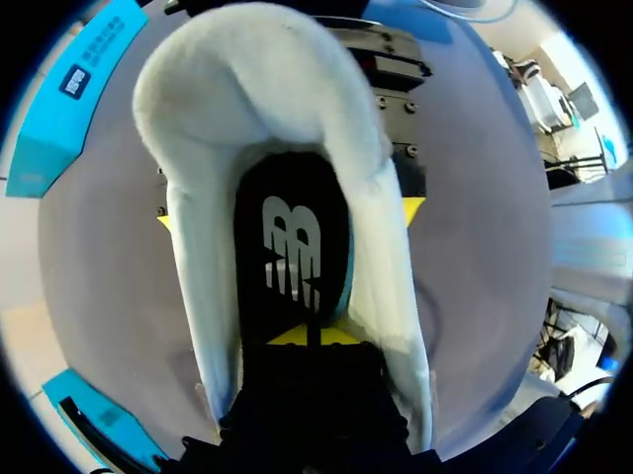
<question>quick check: the black insole at (x=293, y=248) or point (x=420, y=256) closer to cam?</question>
<answer>black insole at (x=293, y=248)</answer>
<question>Is it point (x=173, y=209) or point (x=269, y=217) that's farther from the camera?</question>
<answer>point (x=269, y=217)</answer>
<question>distance the black insole at (x=293, y=248) and point (x=444, y=372)
[m] Roughly is fine.</question>
<answer>0.19</answer>
<question>How far back from the lens is point (x=430, y=188)? [m] Roughly is fine.</question>
<answer>0.14</answer>
<question>How far is point (x=430, y=188) to point (x=173, y=209)? [m] Roughly is fine.</question>
<answer>0.16</answer>
<question>If I'm looking through this camera, how far away is point (x=449, y=286)? [m] Roughly is fine.</question>
<answer>0.14</answer>
<question>Measure the straight-line distance from point (x=269, y=217) to point (x=420, y=256). [m] Roughly is fine.</question>
<answer>0.11</answer>
<question>0.31 m: is point (x=444, y=178) farther than that from the camera? (Y/N)</question>
<answer>N</answer>
